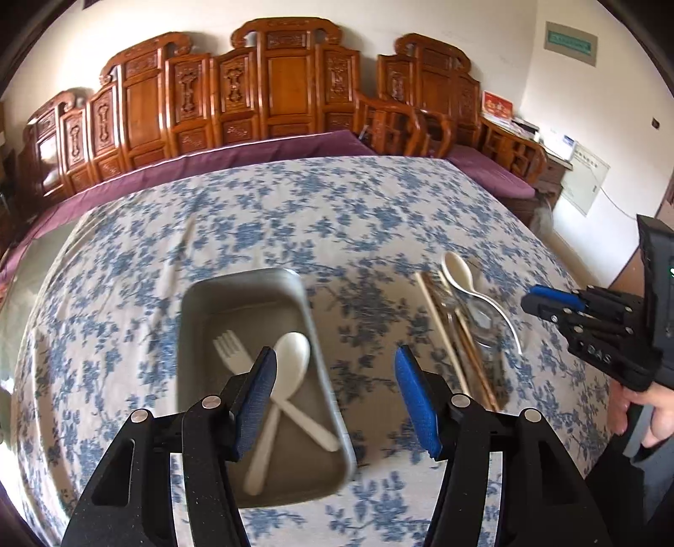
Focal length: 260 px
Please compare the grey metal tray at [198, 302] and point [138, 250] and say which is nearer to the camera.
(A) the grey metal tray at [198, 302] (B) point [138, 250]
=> (A) the grey metal tray at [198, 302]
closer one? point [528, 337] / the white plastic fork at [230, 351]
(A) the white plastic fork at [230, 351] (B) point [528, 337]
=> (A) the white plastic fork at [230, 351]
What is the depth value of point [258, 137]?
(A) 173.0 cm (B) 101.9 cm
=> (B) 101.9 cm
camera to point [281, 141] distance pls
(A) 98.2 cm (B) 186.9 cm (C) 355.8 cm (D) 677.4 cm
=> (A) 98.2 cm
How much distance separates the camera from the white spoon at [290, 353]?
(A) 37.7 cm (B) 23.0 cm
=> (B) 23.0 cm
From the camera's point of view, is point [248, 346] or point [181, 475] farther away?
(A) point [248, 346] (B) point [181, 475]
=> (A) point [248, 346]
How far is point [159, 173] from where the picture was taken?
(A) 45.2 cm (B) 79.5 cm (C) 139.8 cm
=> (B) 79.5 cm
